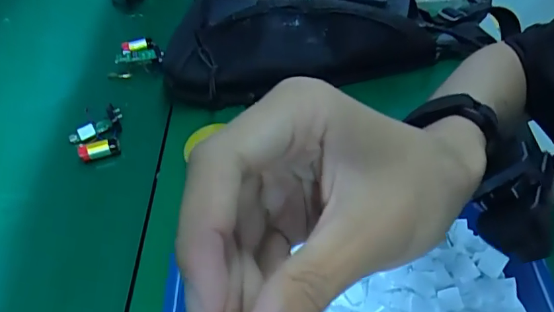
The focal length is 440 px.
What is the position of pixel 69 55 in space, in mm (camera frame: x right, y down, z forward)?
(-246, -119, 525)

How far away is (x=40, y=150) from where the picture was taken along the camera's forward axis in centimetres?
44.1

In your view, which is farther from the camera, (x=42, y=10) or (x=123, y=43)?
(x=42, y=10)

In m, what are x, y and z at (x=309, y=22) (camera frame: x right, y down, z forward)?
(0.032, -0.132, 0.439)

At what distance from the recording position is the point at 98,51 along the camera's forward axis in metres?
0.509

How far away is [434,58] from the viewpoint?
0.473 m

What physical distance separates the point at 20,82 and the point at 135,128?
0.171m

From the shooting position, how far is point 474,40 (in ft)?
1.585

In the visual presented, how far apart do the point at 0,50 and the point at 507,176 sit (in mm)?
590

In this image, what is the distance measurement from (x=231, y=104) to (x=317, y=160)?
321mm

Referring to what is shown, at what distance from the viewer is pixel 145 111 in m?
0.465

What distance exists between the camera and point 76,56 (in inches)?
20.44

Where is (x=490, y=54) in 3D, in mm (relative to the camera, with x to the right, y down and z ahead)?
(161, -76, 335)

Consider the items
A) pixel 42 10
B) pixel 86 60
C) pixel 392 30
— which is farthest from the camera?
pixel 42 10

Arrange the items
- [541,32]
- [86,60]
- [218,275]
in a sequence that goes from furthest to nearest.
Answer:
[86,60] > [541,32] > [218,275]

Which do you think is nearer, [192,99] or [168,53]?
[192,99]

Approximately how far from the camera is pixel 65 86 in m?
0.487

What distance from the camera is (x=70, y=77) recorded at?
0.496 metres

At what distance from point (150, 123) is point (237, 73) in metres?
0.106

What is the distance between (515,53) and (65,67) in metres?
0.458

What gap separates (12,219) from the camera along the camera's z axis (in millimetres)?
395

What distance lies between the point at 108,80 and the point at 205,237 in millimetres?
435

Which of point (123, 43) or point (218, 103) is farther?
point (123, 43)
